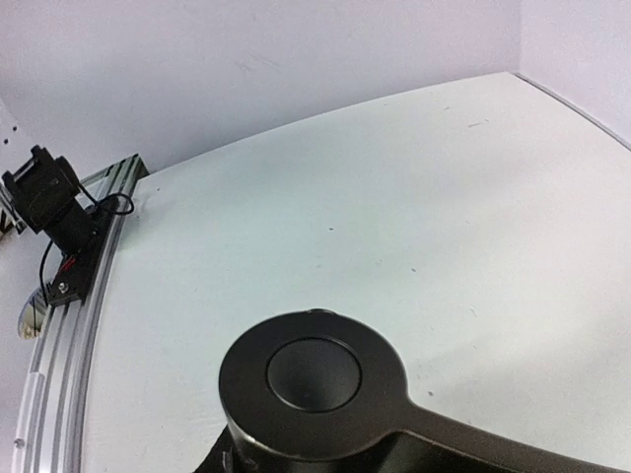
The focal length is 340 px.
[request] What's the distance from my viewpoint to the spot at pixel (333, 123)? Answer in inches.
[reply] 19.4
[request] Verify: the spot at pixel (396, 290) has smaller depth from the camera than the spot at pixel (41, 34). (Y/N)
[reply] Y
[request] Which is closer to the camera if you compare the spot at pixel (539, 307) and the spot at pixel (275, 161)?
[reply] spot at pixel (539, 307)
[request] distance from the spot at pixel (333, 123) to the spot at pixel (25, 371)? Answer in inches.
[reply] 21.3
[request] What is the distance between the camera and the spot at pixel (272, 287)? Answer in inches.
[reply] 12.0
